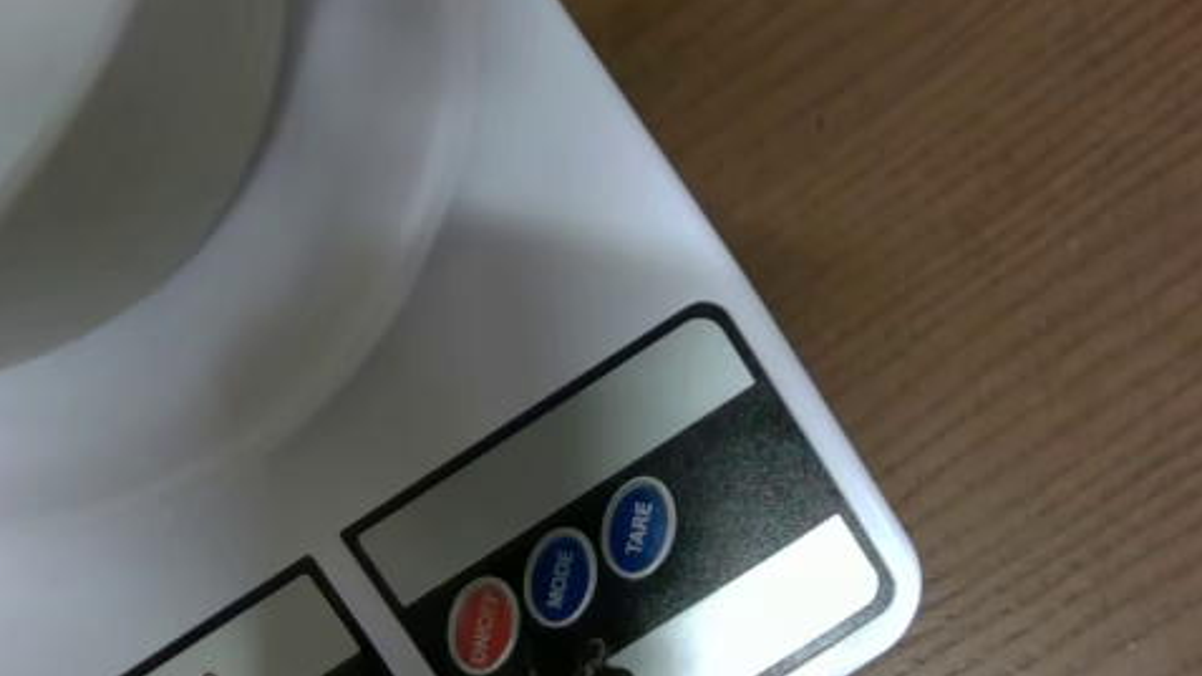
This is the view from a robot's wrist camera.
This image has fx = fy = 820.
Estimate, in the real 3D scene, the distance from the blue TARE button located at [638, 525] to the white kitchen scale located at [185, 657]. Give it in millimeters. Answer in JSON. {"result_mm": 73}
width of the blue TARE button located at [638, 525] in millimeters? Answer in JSON. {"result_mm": 11}
How much length does the blue TARE button located at [638, 525] have in millimeters? Answer in JSON. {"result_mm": 16}
